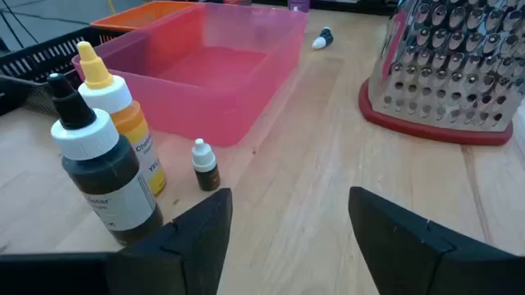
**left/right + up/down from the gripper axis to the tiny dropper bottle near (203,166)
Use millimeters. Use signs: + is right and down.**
(-58, 27)

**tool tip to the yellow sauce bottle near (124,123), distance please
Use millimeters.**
124

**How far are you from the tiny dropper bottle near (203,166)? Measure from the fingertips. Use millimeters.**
113

